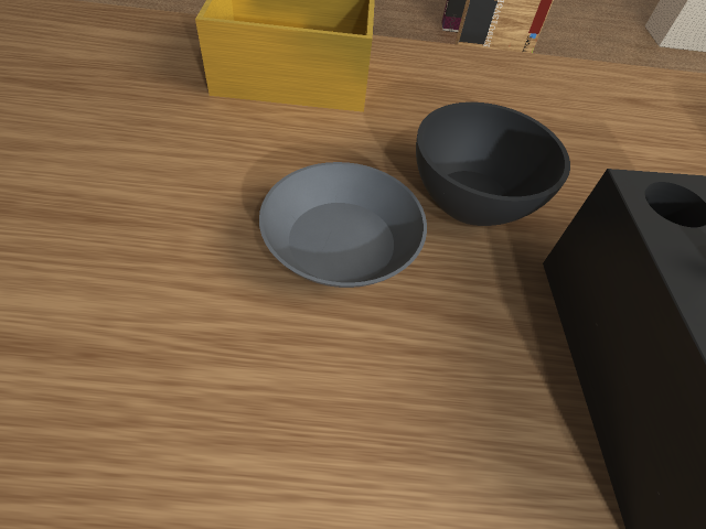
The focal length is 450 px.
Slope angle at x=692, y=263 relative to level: 0°
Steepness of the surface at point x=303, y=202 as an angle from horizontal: 51°
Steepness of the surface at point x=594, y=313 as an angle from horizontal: 90°
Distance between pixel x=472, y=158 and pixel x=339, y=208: 103 mm
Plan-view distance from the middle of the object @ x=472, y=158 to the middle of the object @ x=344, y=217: 97 mm
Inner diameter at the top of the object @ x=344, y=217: 87 mm
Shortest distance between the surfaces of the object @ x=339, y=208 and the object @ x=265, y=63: 92 mm
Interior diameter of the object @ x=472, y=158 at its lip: 84 mm
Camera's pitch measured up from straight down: 38°
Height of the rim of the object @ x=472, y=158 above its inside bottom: 39 mm
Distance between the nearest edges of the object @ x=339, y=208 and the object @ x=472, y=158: 10 mm
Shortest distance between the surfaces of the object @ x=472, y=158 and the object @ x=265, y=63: 71 mm
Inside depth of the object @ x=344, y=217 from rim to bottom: 19 mm
